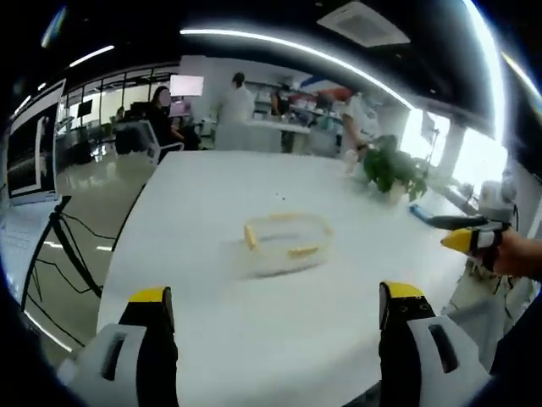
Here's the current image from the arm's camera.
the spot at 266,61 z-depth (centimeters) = 392.4
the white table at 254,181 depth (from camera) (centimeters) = 71.1
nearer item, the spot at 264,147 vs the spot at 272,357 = spot at 272,357
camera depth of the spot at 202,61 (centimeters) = 344.7
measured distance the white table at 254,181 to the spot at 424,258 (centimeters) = 71.0
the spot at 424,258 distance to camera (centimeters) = 43.5
